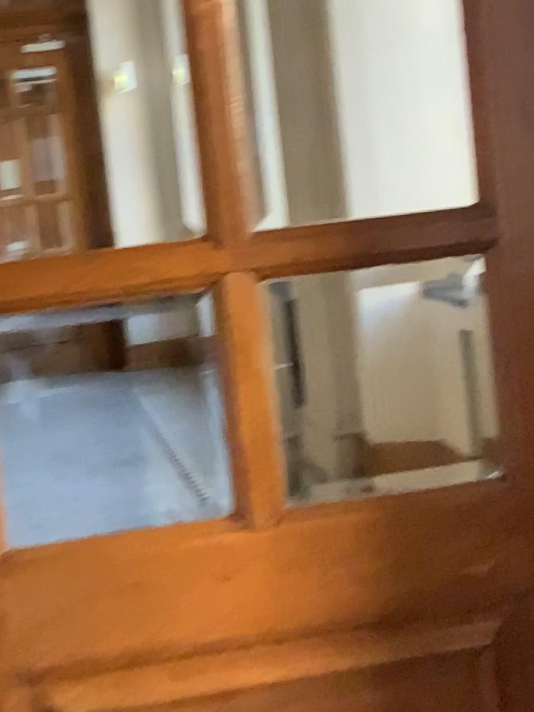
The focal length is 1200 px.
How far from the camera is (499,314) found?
166 centimetres

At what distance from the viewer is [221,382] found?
5.23 ft

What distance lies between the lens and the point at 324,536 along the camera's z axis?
1.64m

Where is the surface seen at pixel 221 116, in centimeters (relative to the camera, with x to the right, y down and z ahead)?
(-6, -31, 154)

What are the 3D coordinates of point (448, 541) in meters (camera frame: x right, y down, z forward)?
(0.24, 0.25, 1.69)

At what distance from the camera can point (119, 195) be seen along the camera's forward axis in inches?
89.1

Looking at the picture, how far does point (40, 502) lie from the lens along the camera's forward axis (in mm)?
1575

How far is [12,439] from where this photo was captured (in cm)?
158

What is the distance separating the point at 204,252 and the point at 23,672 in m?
0.59

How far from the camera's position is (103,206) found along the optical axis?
1.57m

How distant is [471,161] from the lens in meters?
1.63

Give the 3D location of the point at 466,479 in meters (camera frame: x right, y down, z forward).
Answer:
(0.27, 0.17, 1.69)

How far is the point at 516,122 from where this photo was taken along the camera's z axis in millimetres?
1621
